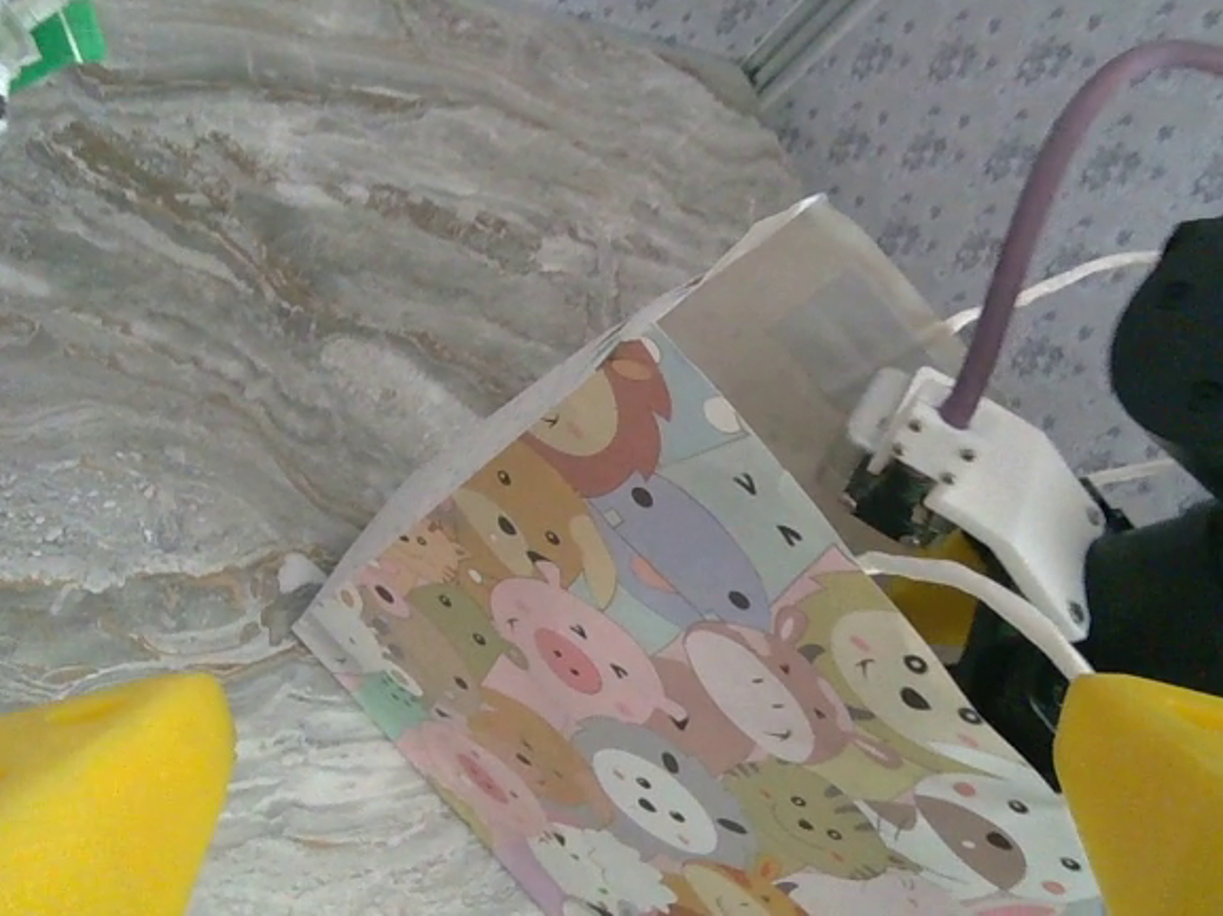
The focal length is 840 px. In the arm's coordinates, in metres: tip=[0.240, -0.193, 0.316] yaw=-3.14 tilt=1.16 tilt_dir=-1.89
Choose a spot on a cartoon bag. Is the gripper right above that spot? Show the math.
Cartoon bag: at (609, 620)
Going straight down, the gripper lands at: (145, 894)
Error right in the picture: about 0.073 m
Error up in the picture: about 0.064 m
Picture right, in the arm's axes = (cos(yaw), sin(yaw)) = (cos(-3.14), sin(-3.14)) = (-1.000, -0.002)
Picture up, in the arm's axes = (-sin(yaw), cos(yaw)) = (0.002, -1.000)
Move = error right * picture right + error up * picture up = 0.073 * (-1.000, -0.002) + 0.064 * (0.002, -1.000) = (-0.073, -0.064) m
New position = tip + move = (0.240, -0.193) + (-0.073, -0.064) = (0.167, -0.257) m
Distance to move = sqrt((-0.073)^2 + (-0.064)^2) = 0.097 m
Lined up (within 0.02 m)? 0.097 >= 0.02, so no
